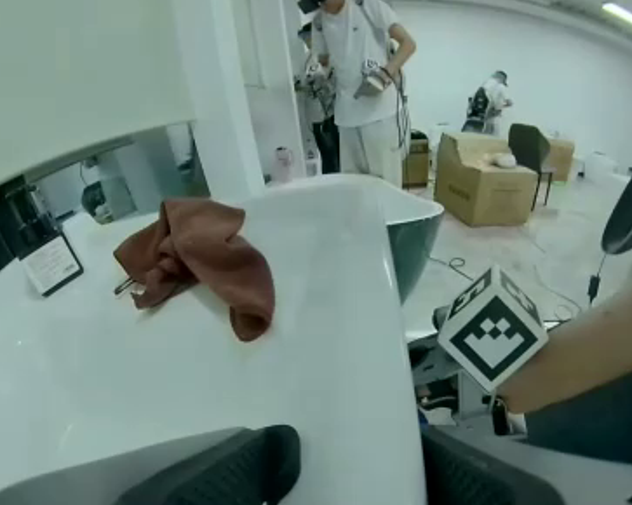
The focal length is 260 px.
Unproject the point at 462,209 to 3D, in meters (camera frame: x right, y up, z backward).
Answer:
(1.200, 0.390, -2.021)

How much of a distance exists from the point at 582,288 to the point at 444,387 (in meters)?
1.770

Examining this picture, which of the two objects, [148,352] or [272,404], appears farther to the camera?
[148,352]

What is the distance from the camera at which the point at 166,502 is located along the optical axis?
0.036m

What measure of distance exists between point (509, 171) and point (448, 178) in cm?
55.1

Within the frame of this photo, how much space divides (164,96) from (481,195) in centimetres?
201.3

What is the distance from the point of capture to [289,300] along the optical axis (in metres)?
0.149

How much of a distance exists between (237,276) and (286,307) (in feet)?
0.157

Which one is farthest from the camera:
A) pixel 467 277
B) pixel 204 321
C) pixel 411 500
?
pixel 467 277

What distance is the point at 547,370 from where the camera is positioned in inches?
6.06

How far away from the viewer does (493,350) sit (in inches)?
6.48

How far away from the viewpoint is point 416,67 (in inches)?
120.63

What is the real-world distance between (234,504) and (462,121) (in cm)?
431.6

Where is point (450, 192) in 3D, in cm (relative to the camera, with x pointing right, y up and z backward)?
(116.5, 56.5, -217.5)

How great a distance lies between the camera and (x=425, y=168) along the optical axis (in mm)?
2830

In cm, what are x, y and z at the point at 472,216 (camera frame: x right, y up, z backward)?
(121.4, 31.8, -188.1)

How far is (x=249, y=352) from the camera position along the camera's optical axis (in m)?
0.123

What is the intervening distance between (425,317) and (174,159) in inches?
58.66

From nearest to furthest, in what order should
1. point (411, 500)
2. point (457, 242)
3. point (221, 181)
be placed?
point (411, 500) → point (221, 181) → point (457, 242)

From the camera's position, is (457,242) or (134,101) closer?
(134,101)

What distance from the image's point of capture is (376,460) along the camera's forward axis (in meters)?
0.065

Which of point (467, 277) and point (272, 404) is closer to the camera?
point (272, 404)

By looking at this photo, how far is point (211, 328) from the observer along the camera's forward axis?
0.163 metres
